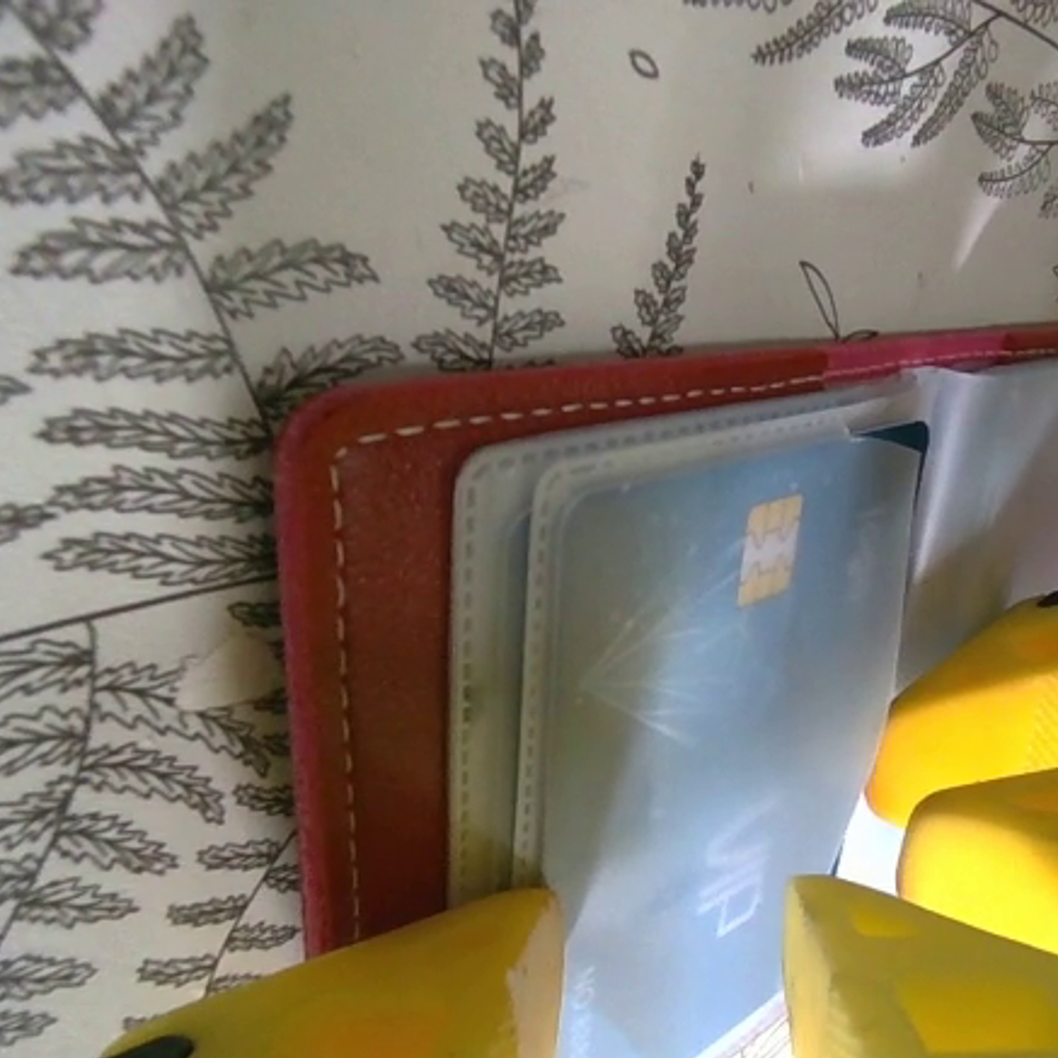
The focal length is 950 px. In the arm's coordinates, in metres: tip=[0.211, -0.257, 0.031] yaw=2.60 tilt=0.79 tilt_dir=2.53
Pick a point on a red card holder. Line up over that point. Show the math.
Red card holder: pixel (371, 458)
Where the gripper would land: (608, 880)
Gap right in the image ≈ -0.017 m
Gap up in the image ≈ 0.052 m
Image right, in the arm's axes = (cos(yaw), sin(yaw)) = (cos(2.60), sin(2.60)) = (-0.857, 0.516)
Image up, in the arm's axes = (-sin(yaw), cos(yaw)) = (-0.516, -0.857)
Move = gap right · image right + gap up · image up = -0.017 · (-0.857, 0.516) + 0.052 · (-0.516, -0.857) = (-0.012, -0.053) m
Goal = tip + move = (0.211, -0.257) + (-0.012, -0.053) = (0.199, -0.310) m
Length of the move = √((-0.012)² + (-0.053)²) = 0.054 m
Lined up already (within 0.02 m)? 0.054 ≥ 0.02, so no
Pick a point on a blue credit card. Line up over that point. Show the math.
Blue credit card: pixel (717, 652)
Where the gripper would land: (608, 880)
Gap right in the image ≈ 0.015 m
Gap up in the image ≈ 0.021 m
Image right, in the arm's axes = (cos(yaw), sin(yaw)) = (cos(2.60), sin(2.60)) = (-0.857, 0.516)
Image up, in the arm's axes = (-sin(yaw), cos(yaw)) = (-0.516, -0.857)
Move = gap right · image right + gap up · image up = 0.015 · (-0.857, 0.516) + 0.021 · (-0.516, -0.857) = (-0.024, -0.010) m
Goal = tip + move = (0.211, -0.257) + (-0.024, -0.010) = (0.187, -0.267) m
Length of the move = √((-0.024)² + (-0.010)²) = 0.026 m
Lined up already (within 0.02 m)? 0.026 ≥ 0.02, so no
